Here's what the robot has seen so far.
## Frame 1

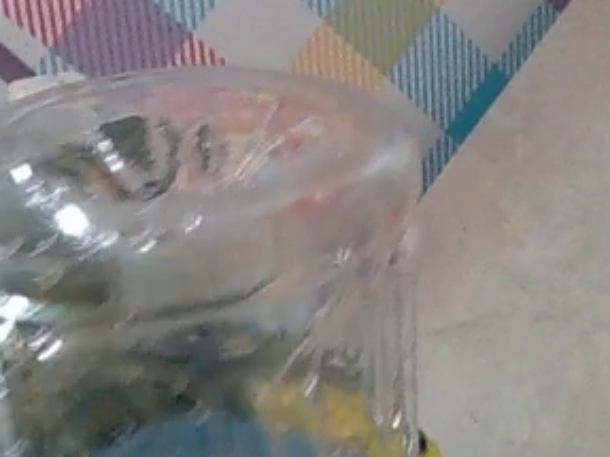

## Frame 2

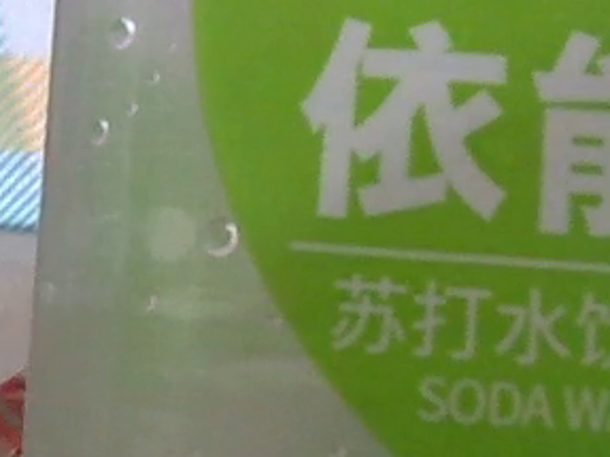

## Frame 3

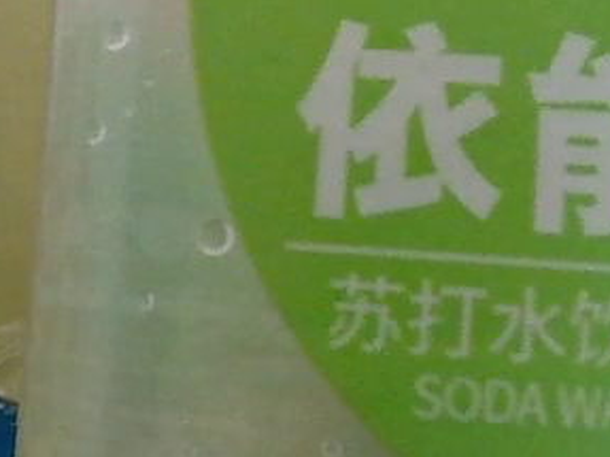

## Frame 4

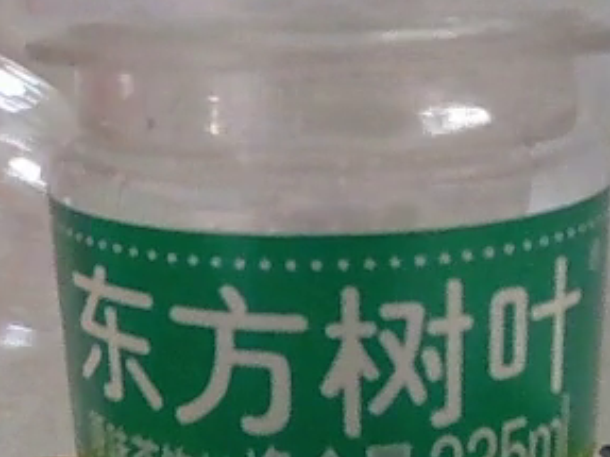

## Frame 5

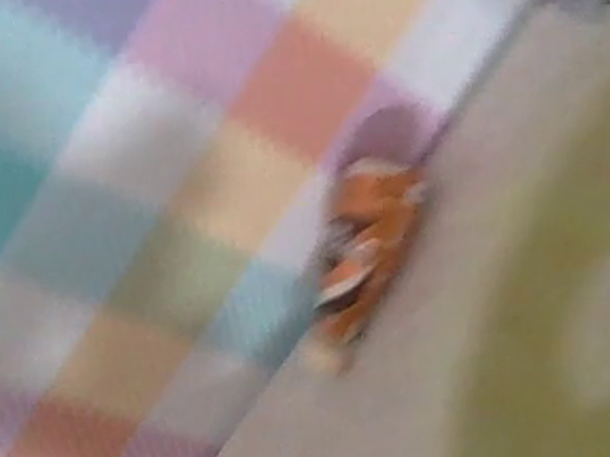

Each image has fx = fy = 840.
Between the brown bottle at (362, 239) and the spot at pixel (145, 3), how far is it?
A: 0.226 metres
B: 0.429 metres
A
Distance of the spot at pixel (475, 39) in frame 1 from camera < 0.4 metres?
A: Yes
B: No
B
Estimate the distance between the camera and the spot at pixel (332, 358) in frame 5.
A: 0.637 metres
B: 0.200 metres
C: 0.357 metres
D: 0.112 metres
A
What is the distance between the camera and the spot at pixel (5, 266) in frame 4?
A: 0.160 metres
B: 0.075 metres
A
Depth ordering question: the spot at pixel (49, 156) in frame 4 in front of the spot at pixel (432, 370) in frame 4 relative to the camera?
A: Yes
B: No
B
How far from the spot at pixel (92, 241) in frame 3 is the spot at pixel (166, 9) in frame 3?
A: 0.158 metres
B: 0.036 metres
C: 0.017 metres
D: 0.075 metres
C
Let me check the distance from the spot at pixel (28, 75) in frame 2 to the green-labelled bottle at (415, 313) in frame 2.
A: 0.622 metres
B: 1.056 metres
A
